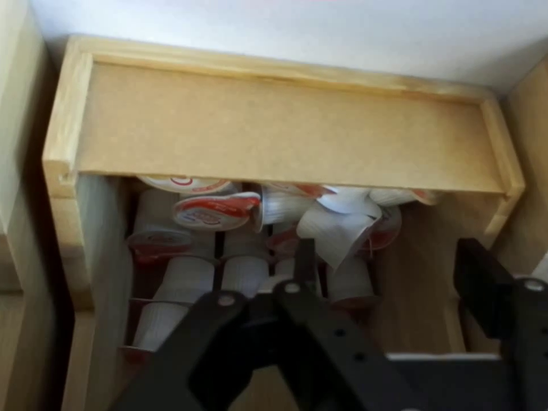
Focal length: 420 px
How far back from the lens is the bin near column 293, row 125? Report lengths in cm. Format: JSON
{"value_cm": 15.1}
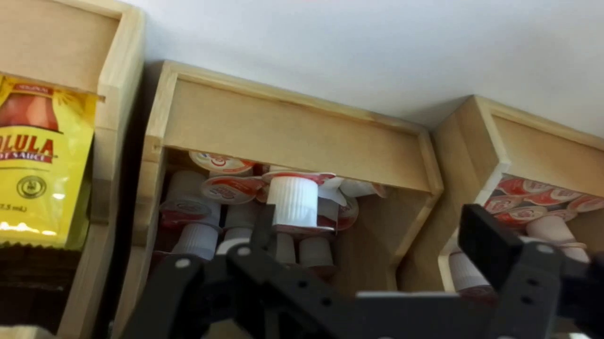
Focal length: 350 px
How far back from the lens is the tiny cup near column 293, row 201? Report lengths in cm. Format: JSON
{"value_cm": 19.1}
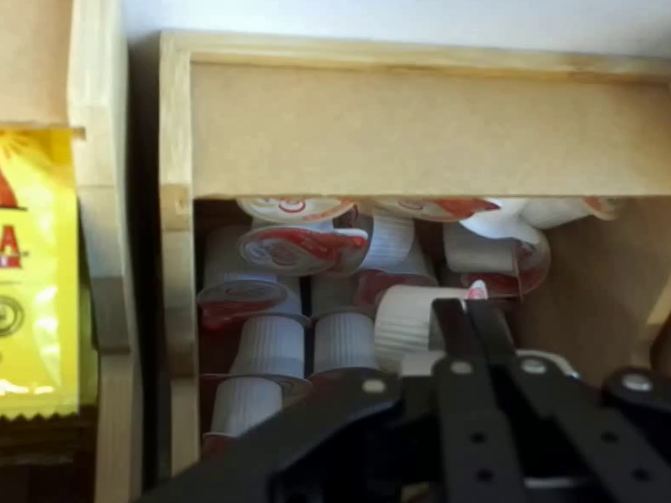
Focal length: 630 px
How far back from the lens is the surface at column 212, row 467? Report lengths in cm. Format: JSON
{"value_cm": 9.7}
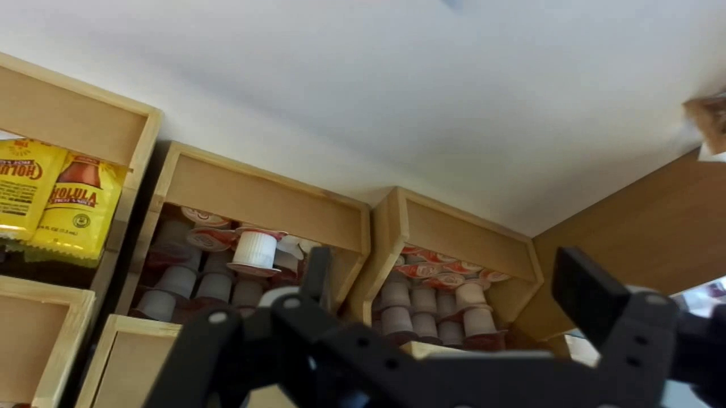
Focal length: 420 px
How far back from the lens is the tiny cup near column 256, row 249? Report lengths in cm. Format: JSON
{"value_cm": 30.9}
